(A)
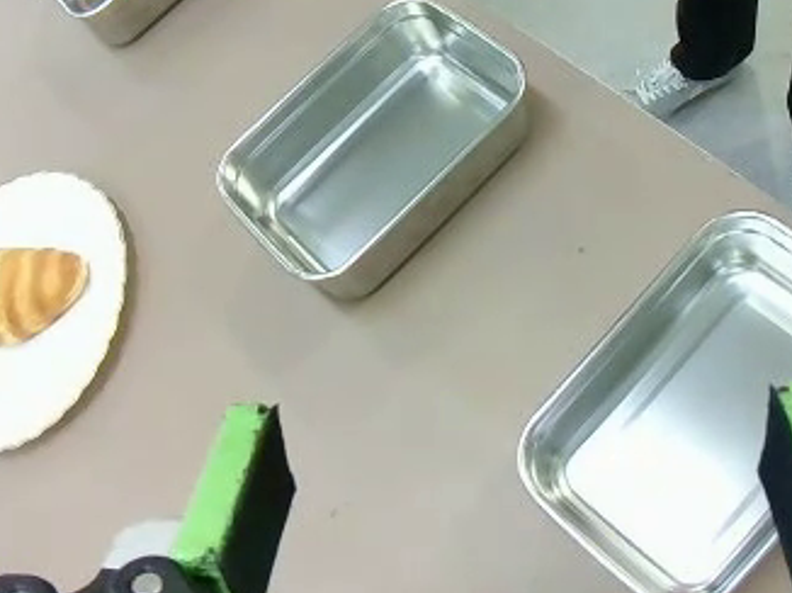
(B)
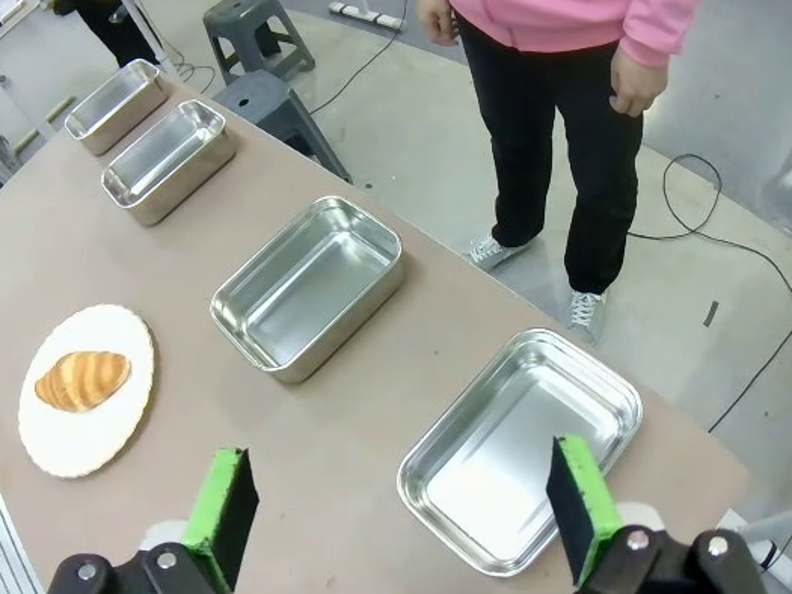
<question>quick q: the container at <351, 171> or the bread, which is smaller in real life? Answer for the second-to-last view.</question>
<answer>bread</answer>
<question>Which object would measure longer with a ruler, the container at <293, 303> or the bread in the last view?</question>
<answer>container</answer>
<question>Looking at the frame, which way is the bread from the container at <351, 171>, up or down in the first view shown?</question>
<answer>down</answer>
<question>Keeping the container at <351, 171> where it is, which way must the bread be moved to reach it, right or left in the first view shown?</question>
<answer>right</answer>
